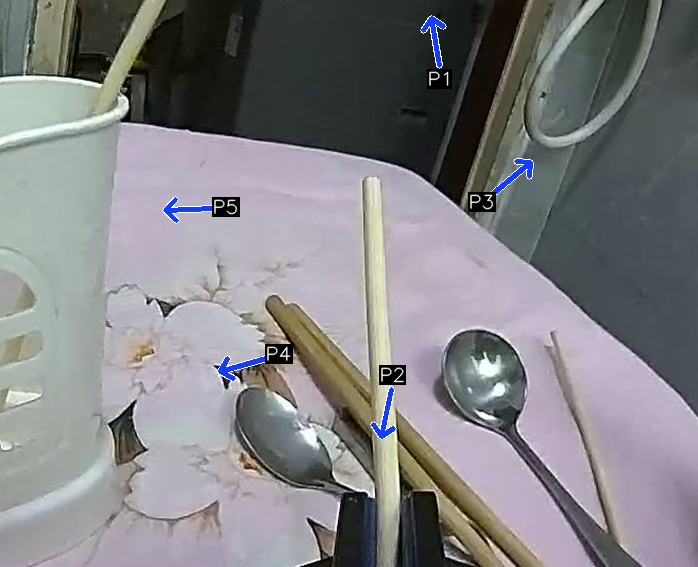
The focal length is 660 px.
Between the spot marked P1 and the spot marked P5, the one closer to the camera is the spot marked P5.
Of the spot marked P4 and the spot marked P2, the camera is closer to the spot marked P2.
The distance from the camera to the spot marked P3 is 106 cm.
